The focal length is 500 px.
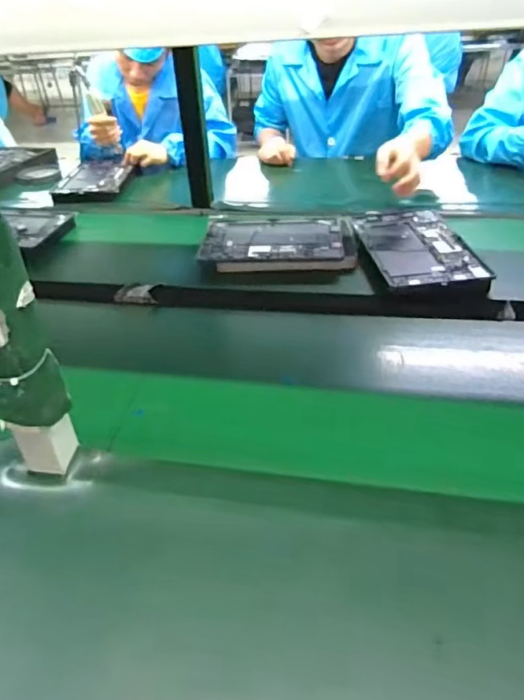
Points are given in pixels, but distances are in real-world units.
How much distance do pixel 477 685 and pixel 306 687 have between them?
0.471 ft

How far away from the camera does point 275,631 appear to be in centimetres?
51.7

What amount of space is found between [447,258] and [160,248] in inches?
26.82

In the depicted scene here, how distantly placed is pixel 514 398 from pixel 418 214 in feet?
1.439

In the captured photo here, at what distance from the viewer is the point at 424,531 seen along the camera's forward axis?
19.89 inches

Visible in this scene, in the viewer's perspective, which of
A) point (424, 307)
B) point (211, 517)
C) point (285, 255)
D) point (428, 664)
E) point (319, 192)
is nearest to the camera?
point (428, 664)

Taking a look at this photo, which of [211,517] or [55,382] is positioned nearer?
[55,382]

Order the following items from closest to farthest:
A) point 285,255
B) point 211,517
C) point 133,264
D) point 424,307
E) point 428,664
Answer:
point 428,664 < point 211,517 < point 424,307 < point 285,255 < point 133,264

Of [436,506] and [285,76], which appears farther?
[285,76]

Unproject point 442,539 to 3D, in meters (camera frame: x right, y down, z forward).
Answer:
(0.161, 0.163, 0.497)

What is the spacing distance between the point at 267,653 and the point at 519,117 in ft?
4.173

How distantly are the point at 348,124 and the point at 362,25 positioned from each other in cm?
109.6

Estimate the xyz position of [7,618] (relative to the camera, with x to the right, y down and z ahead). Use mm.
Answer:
(-220, 221, 455)

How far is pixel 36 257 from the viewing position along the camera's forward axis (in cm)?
102.1

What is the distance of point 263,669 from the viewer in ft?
1.657

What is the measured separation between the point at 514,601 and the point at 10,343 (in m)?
0.479

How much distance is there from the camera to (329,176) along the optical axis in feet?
4.362

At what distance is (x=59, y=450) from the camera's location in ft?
1.821

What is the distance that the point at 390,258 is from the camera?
83.3 cm

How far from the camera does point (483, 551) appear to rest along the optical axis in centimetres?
47.9

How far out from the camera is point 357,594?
20.30 inches

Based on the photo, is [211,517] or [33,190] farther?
[33,190]

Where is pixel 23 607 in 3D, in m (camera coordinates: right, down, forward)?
(-0.209, 0.215, 0.461)
